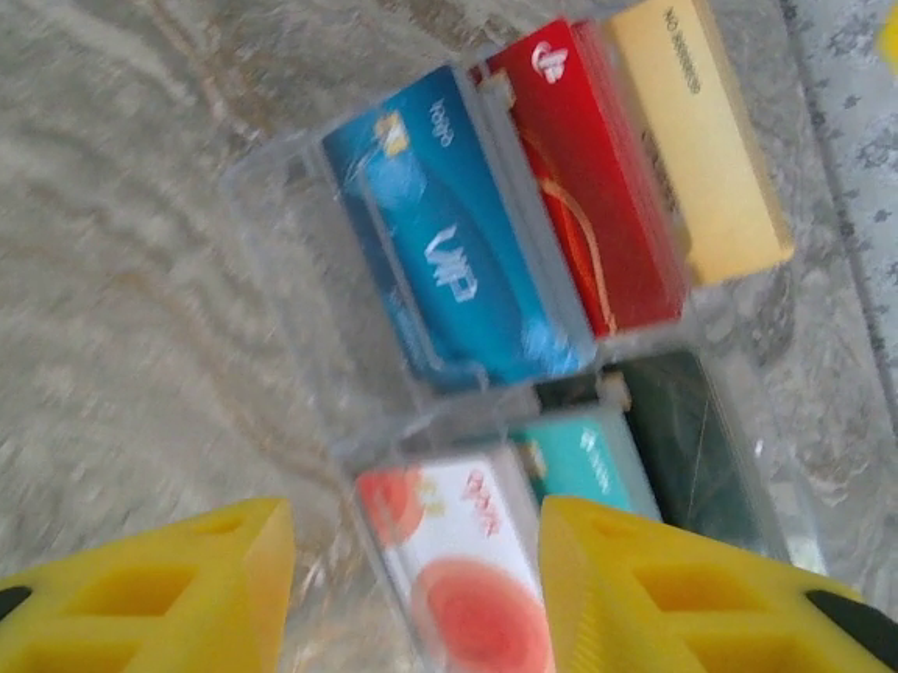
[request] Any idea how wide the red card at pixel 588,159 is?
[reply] 30 millimetres
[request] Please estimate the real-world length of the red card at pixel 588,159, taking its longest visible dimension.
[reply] 89 millimetres
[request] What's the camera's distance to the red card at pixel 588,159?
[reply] 173 millimetres
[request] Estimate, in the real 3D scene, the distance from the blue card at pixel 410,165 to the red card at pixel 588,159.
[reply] 51 millimetres
